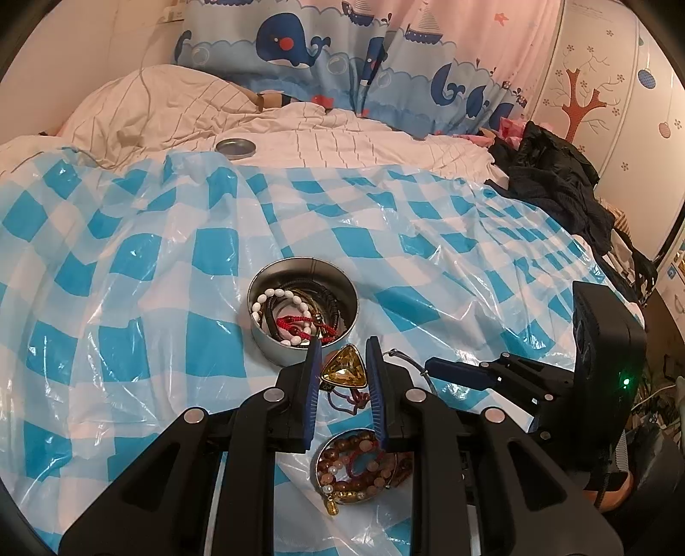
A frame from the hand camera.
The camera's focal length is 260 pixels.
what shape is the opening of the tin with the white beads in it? round, like a circle
How far does the camera sit from the checked plastic sheet near (128, 265)? That's 8.3 in.
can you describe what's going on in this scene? a black two-fingered gripper is holding a shiny gold, faceted piece over a bed covered with a blue and white checked plastic sheet. round metal tins with beaded bracelets in them sit on the sheet. behind are rumpled bedding, a curtain with whales and sailboats, and a pile of dark clothes on the right.
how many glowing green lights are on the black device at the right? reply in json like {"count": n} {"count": 1}
